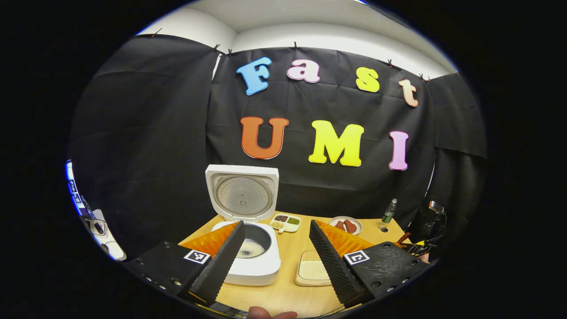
Estimate how far from the lens the spot at pixel (x=171, y=139) is. 622 mm
For my depth test, please say which of the spot at pixel (x=268, y=263) and the spot at pixel (x=324, y=136) is the farther object. the spot at pixel (x=324, y=136)
what depth is the spot at pixel (x=339, y=148) at 798 mm
